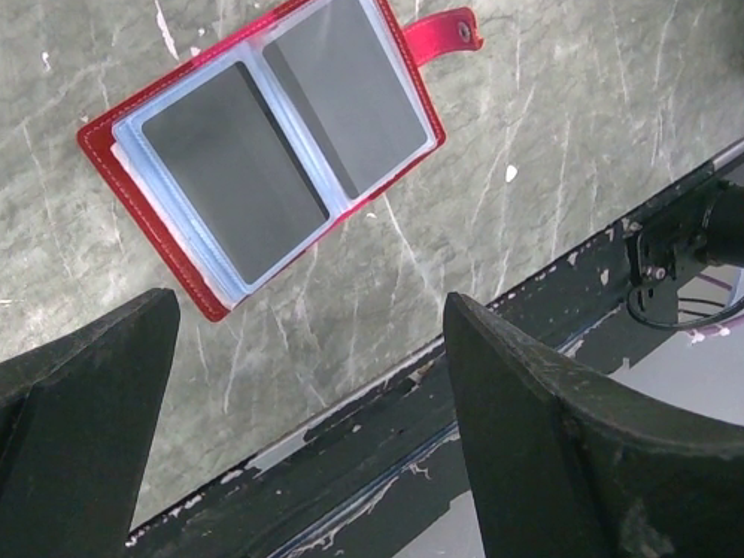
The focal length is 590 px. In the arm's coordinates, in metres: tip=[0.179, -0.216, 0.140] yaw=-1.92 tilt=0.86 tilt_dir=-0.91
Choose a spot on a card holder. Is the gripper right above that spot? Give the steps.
Card holder: pixel (276, 132)
Spot straight below the gripper: (193, 236)
Error right in the picture ~ 0.041 m
Error up in the picture ~ 0.044 m
Picture right, in the arm's axes = (cos(yaw), sin(yaw)) = (cos(-1.92), sin(-1.92)) = (-0.342, -0.940)
Picture up, in the arm's axes = (-sin(yaw), cos(yaw)) = (0.940, -0.342)
Move = error right * picture right + error up * picture up = 0.041 * (-0.342, -0.940) + 0.044 * (0.940, -0.342) = (0.027, -0.054) m
New position = tip + move = (0.179, -0.216) + (0.027, -0.054) = (0.206, -0.270) m
Length of the move = sqrt(0.027**2 + (-0.054)**2) = 0.060 m
Lined up (within 0.02 m)? 0.060 >= 0.02, so no
